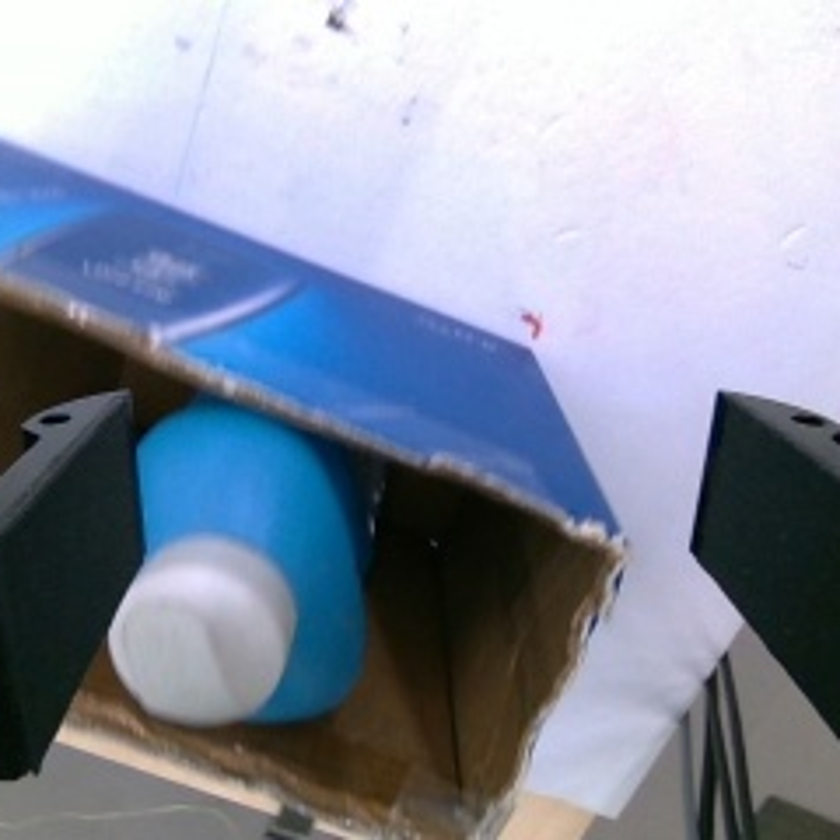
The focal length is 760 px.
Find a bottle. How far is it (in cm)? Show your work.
Location: (288, 509)
Opposite edges: (224, 723), (270, 422)
Size in the image = √((270 - 224)² + (723 - 422)²) = 304 px
Actual size ≈ 5.9 cm
Depth = focal length × actual size / size in the image = 760 × 5.9 / 304 = 14.8 cm
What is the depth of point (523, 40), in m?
0.274
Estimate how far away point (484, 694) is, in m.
0.213
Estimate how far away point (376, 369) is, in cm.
19.5
